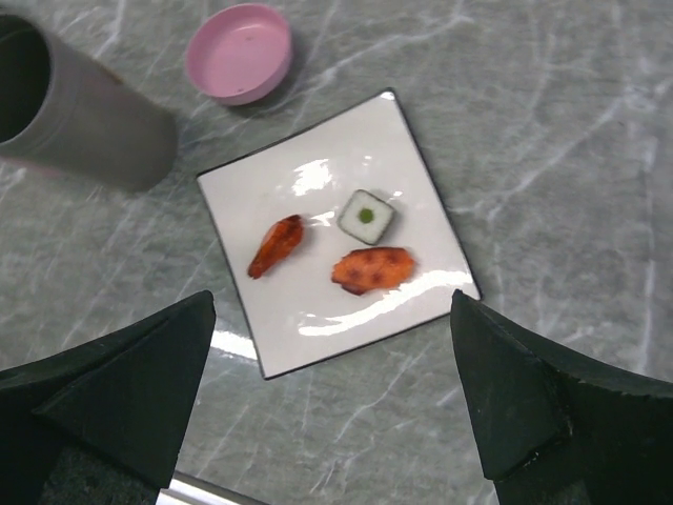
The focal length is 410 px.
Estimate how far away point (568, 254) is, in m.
0.37
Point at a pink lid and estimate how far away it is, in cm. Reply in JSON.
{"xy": [239, 55], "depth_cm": 43.8}
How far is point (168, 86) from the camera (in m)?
0.46
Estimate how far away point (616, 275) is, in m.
0.36
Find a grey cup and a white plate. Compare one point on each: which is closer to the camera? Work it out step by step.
Grey cup: at (74, 120), depth ~ 31.9 cm
White plate: at (305, 321), depth ~ 39.2 cm
Depths: 31.9 < 39.2
Answer: grey cup
